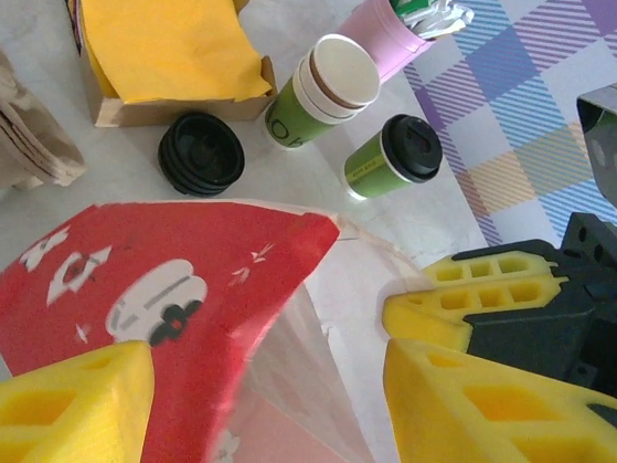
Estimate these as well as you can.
From the wrist camera view, how far is the takeout coffee from the fingertips? Report lengths in inches. Roughly is fine. Answer: 18
